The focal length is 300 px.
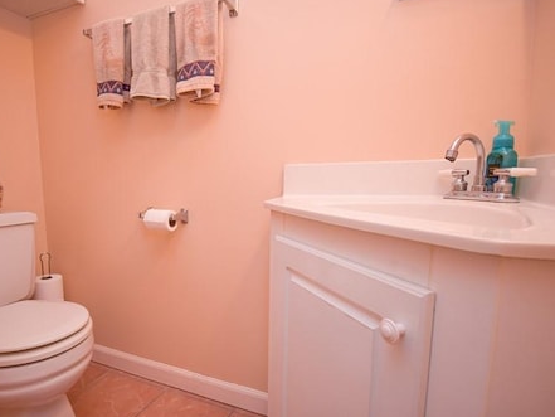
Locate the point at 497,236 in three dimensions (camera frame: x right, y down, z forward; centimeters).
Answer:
(26, 3, 38)

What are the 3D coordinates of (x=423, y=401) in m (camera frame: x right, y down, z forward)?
(0.21, 0.28, 0.46)

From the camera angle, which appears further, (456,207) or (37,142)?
(37,142)

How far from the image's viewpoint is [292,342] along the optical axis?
776 mm

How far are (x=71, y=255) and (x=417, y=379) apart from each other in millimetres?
1589

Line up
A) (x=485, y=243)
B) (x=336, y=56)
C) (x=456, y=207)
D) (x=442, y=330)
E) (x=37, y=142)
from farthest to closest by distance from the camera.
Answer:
(x=37, y=142) > (x=336, y=56) > (x=456, y=207) > (x=442, y=330) > (x=485, y=243)

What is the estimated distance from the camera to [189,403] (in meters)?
1.20

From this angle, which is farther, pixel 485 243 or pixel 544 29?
pixel 544 29

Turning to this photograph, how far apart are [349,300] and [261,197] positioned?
0.62 meters

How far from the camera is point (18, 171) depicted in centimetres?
134

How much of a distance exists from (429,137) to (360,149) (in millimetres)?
202

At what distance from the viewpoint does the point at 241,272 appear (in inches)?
46.2

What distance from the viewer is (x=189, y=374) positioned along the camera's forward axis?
1.26m

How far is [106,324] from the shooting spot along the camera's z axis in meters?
1.40

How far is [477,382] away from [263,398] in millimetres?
989

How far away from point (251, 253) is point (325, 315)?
0.55 metres

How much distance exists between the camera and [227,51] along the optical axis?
3.70 ft

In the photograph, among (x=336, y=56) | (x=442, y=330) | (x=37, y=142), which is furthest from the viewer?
(x=37, y=142)

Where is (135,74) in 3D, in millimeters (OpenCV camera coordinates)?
(-546, -506, 1114)

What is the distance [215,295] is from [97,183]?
77 centimetres

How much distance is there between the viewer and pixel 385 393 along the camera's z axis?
51 cm

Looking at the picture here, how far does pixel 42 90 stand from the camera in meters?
1.40

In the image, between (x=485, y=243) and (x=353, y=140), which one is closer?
(x=485, y=243)
